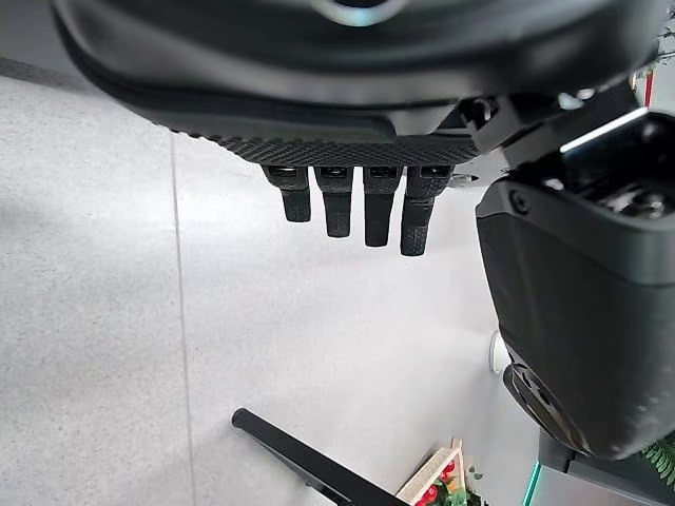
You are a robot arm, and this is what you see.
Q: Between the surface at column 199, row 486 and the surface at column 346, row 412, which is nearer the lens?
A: The surface at column 199, row 486.
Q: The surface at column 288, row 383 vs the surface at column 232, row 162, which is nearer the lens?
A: The surface at column 232, row 162.
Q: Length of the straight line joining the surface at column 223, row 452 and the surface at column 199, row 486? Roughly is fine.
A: 2 inches.
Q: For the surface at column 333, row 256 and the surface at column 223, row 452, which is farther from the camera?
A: The surface at column 333, row 256.
